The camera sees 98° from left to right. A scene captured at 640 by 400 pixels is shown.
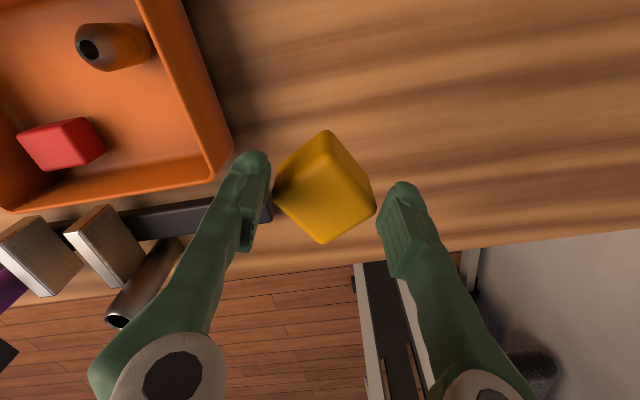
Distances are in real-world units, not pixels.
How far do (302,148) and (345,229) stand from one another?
4.8 centimetres

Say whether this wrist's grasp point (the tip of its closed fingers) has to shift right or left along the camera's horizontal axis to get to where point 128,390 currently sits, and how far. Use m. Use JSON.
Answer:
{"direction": "left", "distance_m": 0.035}

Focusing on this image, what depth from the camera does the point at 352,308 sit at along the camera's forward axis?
5.161 feet

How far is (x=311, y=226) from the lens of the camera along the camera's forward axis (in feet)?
0.46

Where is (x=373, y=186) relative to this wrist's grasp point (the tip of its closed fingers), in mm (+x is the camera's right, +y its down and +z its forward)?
(52, -11, 151)

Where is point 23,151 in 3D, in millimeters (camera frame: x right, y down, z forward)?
(-267, -44, 253)

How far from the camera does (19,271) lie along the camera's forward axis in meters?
0.27

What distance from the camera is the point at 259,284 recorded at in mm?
1469

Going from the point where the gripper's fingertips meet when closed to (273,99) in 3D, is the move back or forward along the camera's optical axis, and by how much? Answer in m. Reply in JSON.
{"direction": "forward", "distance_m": 0.105}

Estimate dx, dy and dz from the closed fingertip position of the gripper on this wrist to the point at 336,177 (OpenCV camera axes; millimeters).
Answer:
(4, -7, -12)

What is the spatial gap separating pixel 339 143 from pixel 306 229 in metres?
0.05

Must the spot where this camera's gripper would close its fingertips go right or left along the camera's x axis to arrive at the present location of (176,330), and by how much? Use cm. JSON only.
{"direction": "left", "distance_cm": 3.3}

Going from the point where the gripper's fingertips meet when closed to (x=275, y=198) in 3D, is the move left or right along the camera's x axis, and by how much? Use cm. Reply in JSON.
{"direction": "left", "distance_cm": 2.4}

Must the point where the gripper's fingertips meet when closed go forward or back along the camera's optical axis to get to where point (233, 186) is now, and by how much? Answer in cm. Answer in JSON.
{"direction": "back", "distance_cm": 3.0}

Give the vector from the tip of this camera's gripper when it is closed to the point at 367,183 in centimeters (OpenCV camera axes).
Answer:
(2.2, -0.6, 1.1)

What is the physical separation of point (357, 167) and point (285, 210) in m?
0.04

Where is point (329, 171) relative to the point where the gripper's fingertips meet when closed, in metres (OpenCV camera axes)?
(0.001, -0.010, -0.013)

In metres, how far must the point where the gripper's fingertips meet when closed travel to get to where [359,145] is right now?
0.14

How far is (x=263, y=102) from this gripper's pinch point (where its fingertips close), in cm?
14.4

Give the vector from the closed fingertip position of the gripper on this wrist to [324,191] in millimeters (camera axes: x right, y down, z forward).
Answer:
(-1, -1, -8)
